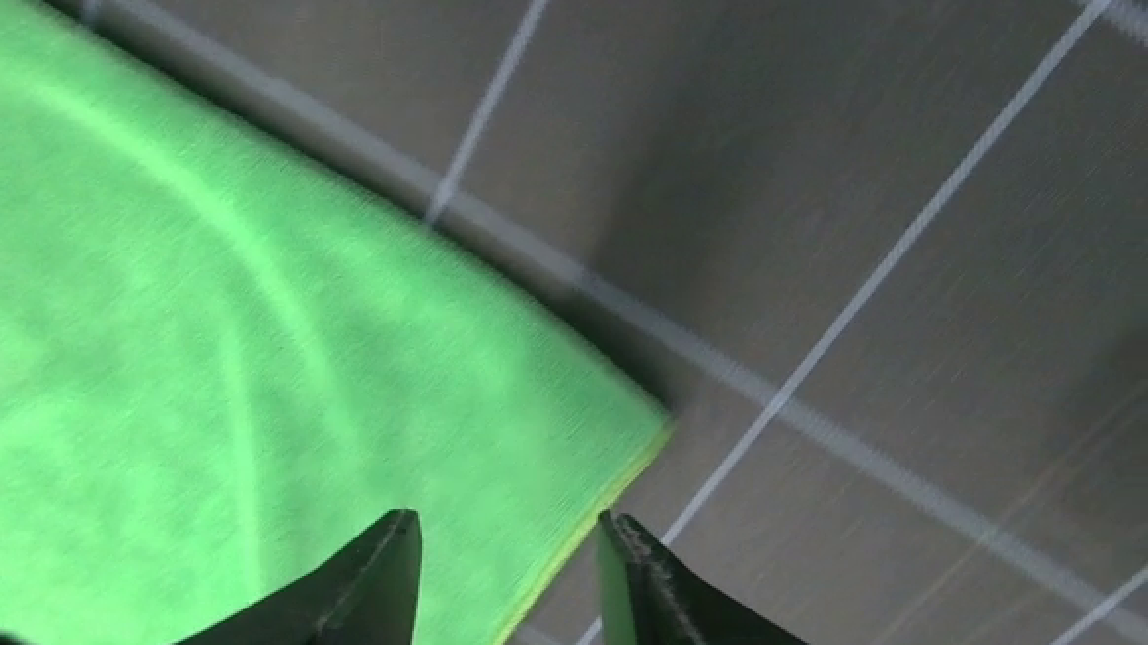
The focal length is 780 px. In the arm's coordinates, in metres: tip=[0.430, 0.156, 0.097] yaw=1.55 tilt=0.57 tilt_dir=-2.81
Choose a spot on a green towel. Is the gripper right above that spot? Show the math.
Green towel: pixel (176, 356)
Where the gripper would land: (568, 406)
Error right in the image ≈ -0.124 m
Error up in the image ≈ 0.007 m
Image right, in the arm's axes = (cos(yaw), sin(yaw)) = (cos(1.55), sin(1.55)) = (0.021, 1.000)
Image up, in the arm's axes = (-sin(yaw), cos(yaw)) = (-1.000, 0.021)
Move = error right × image right + error up × image up = -0.124 × (0.021, 1.000) + 0.007 × (-1.000, 0.021) = (-0.010, -0.124) m
Goal = tip + move = (0.430, 0.156) + (-0.010, -0.124) = (0.420, 0.032) m
Distance to move = √((-0.010)² + (-0.124)²) = 0.124 m
Lined up (within 0.02 m)? 0.124 ≥ 0.02, so no
